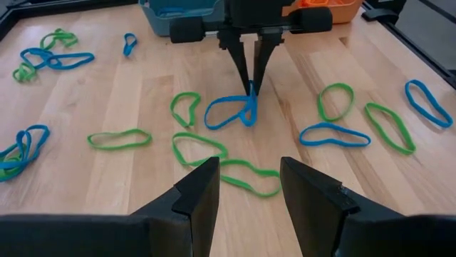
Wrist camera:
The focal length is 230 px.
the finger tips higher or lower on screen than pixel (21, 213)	Higher
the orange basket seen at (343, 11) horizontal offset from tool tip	Right by 18 cm
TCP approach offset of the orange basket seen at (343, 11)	34 cm
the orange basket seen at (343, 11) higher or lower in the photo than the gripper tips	Higher
